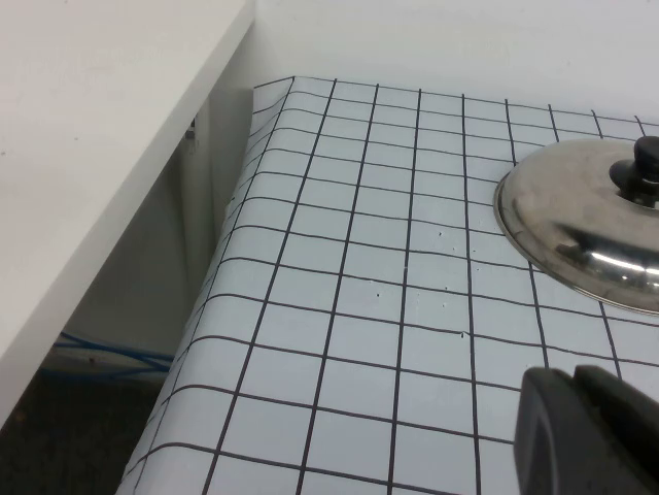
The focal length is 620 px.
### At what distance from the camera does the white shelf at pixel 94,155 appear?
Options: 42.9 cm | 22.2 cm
42.9 cm

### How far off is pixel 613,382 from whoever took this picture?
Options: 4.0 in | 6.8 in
4.0 in

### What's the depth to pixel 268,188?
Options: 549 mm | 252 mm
549 mm

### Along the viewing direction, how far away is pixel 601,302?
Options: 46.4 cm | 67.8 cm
46.4 cm

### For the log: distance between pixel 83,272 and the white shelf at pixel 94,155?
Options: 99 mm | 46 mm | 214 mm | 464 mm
99 mm

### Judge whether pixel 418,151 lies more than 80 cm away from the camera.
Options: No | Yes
No

